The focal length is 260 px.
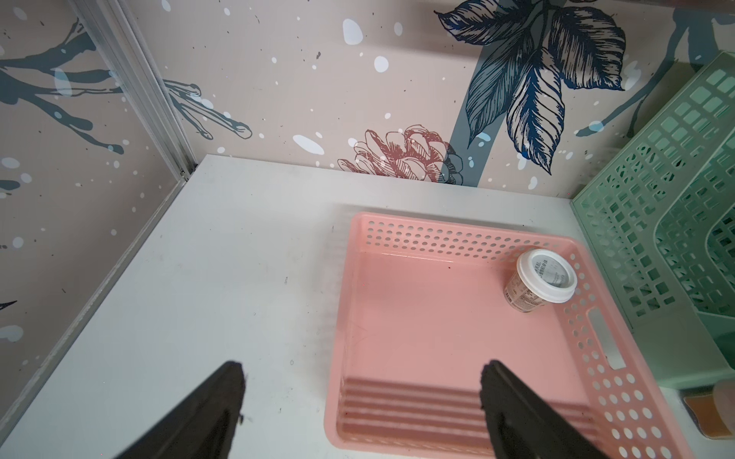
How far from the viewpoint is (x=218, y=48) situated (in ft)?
1.36

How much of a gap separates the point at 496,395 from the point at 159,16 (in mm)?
581

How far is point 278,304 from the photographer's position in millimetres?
374

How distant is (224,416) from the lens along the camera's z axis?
3.25 inches

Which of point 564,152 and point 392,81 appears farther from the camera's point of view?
point 564,152

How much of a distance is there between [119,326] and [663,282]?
721 millimetres

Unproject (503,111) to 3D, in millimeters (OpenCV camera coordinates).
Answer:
(252, -189, 463)

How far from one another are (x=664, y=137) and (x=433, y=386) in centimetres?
48.0

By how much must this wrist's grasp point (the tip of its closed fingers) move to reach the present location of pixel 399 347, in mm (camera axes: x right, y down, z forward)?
(48, 105, 253)

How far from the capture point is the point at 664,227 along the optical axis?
0.38 meters

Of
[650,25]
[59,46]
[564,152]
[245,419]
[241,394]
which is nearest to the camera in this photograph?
[241,394]

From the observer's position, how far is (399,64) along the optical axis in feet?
1.38

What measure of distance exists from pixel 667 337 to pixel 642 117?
1.149 feet

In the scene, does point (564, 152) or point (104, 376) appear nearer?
point (104, 376)

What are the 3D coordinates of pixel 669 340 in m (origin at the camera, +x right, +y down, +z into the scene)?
(0.386, 0.137, 0.324)

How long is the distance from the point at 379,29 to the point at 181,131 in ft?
1.39

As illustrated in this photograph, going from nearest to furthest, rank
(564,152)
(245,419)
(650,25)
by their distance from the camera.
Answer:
(245,419) < (650,25) < (564,152)

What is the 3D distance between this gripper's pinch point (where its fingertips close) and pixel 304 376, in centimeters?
27.1

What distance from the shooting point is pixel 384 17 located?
0.38 metres

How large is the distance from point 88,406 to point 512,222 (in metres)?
0.67

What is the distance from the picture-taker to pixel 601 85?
0.42m

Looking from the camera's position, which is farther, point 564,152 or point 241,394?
point 564,152

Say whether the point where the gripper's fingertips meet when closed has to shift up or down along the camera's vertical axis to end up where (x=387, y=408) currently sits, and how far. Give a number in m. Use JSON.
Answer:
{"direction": "down", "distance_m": 0.155}

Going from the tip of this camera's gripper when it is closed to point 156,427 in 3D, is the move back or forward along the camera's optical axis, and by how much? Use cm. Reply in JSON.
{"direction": "back", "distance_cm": 2.9}

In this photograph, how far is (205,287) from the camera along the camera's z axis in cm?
38.0

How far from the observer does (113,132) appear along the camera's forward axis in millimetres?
414

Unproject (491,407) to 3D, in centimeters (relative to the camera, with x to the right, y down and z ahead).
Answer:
(4.4, 5.9, 8.8)
